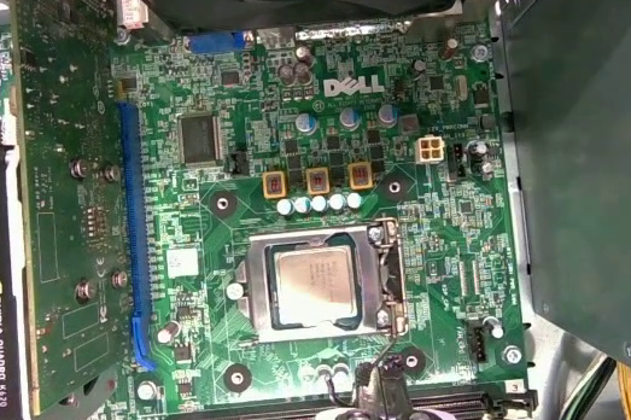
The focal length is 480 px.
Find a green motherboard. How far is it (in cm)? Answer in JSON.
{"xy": [280, 153], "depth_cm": 21.1}
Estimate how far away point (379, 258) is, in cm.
20.6
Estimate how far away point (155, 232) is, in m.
0.209
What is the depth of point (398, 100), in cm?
21.2
